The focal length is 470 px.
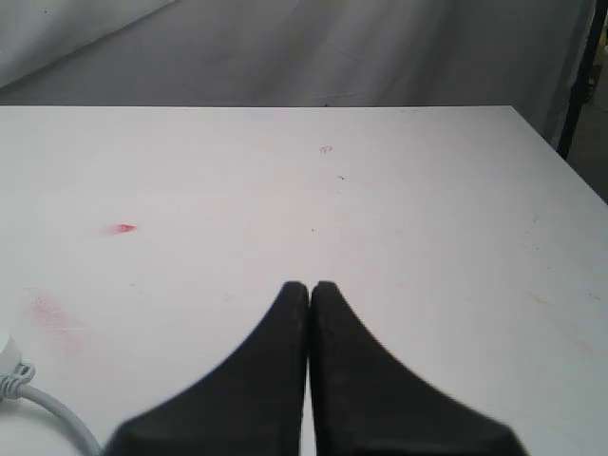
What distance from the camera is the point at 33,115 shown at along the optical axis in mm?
638

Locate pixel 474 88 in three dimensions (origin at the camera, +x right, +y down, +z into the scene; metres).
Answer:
(0.350, -0.245, 0.965)

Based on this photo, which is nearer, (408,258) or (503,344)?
(503,344)

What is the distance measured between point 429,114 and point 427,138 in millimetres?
76

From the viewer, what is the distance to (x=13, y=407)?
285mm

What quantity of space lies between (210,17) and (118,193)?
19.52 inches

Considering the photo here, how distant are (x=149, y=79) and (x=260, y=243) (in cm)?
61.6

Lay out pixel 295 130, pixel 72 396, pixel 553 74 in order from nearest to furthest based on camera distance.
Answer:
pixel 72 396 → pixel 295 130 → pixel 553 74

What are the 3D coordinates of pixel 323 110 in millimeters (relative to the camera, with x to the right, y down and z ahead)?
(29, -139, 667)

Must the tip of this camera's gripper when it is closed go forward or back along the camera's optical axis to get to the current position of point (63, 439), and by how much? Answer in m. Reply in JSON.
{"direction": "forward", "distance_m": 0.150}

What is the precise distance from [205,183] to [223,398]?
1.471 feet

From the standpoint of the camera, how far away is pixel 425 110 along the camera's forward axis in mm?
673

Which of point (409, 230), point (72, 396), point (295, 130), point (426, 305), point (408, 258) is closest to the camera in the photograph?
point (72, 396)

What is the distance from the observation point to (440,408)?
0.062 meters

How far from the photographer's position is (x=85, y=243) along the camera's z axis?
41.5cm

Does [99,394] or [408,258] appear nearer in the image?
[99,394]

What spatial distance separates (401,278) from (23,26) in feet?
2.677

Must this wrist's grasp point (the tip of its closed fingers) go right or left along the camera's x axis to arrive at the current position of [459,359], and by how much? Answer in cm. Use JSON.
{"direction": "right", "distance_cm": 10.4}

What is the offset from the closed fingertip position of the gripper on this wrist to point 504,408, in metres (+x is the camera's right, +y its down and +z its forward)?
(0.123, 0.089, 0.171)

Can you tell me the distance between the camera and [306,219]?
17.71 inches

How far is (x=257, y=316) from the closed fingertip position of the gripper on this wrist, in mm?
236

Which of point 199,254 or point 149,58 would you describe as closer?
point 199,254

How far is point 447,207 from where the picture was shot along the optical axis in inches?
18.52

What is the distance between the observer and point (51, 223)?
0.437 m

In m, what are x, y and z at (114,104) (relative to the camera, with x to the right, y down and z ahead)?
(-0.372, -0.204, 0.928)

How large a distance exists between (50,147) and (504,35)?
81.4cm

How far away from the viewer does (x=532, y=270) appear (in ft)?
1.301
